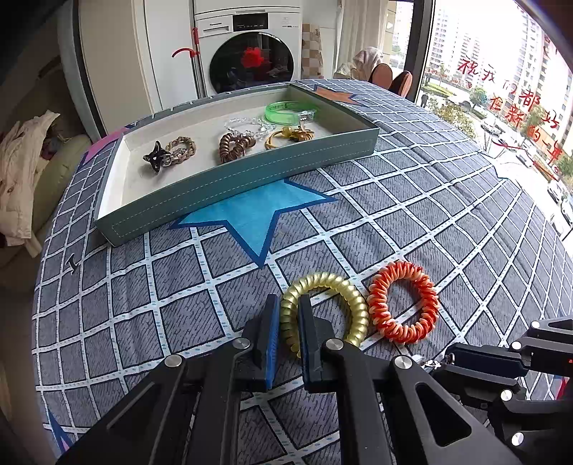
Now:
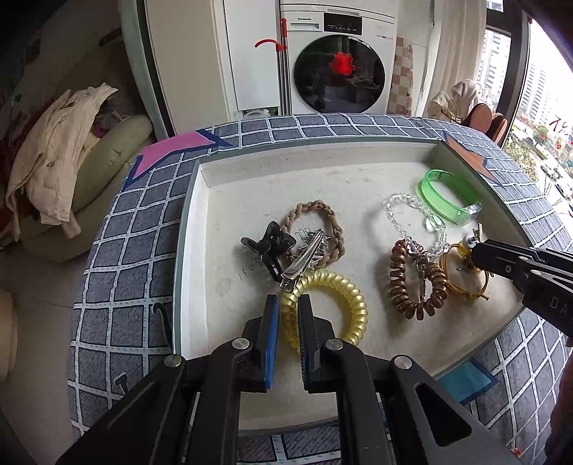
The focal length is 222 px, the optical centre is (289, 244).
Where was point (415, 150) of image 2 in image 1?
[271, 95]
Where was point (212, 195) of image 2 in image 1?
[132, 155]
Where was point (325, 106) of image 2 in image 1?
hidden
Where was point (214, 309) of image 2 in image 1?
[127, 194]
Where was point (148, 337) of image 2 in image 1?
[91, 224]
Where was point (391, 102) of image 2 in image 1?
hidden
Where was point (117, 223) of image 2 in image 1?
[75, 188]
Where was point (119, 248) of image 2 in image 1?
[77, 198]
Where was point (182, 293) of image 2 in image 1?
[109, 178]
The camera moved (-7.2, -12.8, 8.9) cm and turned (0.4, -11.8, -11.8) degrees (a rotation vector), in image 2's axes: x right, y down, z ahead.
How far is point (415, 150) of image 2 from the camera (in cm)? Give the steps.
Match in image 1: (271, 95)
Lens distortion: too large to triangulate
Depth: about 21.6 cm
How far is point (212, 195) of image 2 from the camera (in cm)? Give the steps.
Match in image 1: (132, 155)
Lens distortion: too large to triangulate
Depth: about 20.1 cm
